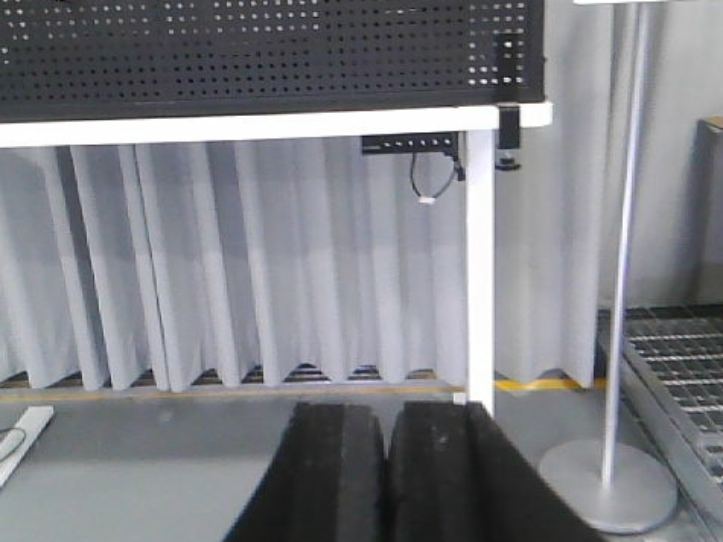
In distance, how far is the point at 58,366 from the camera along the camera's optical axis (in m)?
2.041

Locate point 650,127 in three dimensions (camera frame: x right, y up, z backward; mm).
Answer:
(707, 352, -1828)

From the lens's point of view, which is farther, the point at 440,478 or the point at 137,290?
the point at 137,290

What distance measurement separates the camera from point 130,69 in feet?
3.400

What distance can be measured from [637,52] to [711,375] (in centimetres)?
74.8

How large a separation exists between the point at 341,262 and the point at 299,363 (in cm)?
32.5

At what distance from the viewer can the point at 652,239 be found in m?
1.982

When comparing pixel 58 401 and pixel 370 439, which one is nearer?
pixel 370 439

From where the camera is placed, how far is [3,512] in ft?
5.326

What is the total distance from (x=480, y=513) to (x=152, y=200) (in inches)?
70.33

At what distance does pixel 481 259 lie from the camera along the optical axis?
4.455 ft

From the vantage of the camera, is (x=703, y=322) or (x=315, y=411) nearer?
(x=315, y=411)

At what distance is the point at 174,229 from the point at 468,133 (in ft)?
2.852

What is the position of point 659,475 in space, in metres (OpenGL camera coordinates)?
(0.608, -0.418, -1.538)

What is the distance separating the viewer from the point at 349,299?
1927mm

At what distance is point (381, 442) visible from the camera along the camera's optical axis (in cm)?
11.0

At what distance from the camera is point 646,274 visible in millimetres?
2024

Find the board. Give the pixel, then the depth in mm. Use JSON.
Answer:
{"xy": [221, 9], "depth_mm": 1007}
